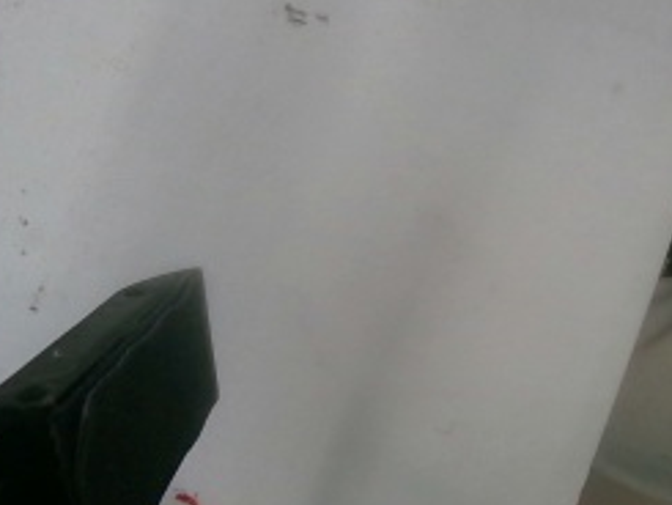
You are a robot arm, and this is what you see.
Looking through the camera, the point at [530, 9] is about 219 mm away.
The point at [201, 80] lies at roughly 227 mm from the camera.
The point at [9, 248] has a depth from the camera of 234 mm.
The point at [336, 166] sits 225 mm from the camera.
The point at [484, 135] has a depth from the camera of 221 mm.
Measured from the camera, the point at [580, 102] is 218 mm away.
